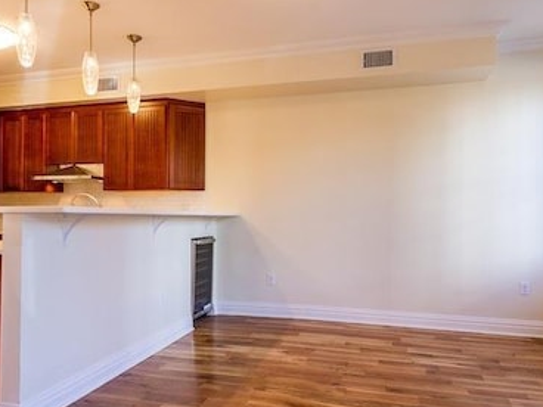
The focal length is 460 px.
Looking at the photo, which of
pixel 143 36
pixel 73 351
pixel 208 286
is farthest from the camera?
pixel 208 286

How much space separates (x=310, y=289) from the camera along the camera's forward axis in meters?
4.74

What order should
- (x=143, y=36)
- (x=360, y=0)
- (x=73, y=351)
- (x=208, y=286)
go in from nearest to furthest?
1. (x=73, y=351)
2. (x=360, y=0)
3. (x=143, y=36)
4. (x=208, y=286)

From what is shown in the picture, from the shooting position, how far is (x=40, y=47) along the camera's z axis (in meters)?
4.24

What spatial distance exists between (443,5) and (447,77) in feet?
2.74

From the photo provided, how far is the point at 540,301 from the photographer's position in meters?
4.19

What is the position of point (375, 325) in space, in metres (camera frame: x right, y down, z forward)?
(0.99, 1.17, 4.50)

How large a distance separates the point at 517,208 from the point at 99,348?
3.66m

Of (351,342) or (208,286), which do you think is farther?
(208,286)

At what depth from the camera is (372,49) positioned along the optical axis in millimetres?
4133

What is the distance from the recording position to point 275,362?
131 inches

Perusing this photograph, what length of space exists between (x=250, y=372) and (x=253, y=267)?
185 cm

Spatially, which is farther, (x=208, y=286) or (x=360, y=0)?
(x=208, y=286)

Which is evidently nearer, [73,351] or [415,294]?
[73,351]

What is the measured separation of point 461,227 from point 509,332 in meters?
1.01

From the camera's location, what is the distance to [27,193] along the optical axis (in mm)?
5481

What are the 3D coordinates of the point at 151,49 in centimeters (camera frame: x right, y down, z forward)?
(-114, -145, 434)

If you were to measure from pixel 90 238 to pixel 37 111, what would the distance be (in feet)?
10.5

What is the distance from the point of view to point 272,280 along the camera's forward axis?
4843 millimetres

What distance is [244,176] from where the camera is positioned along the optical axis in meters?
4.92

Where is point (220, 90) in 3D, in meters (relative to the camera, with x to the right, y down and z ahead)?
(-0.51, -1.12, 4.58)

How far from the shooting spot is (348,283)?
4.64 meters

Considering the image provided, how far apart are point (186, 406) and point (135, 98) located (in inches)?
94.2
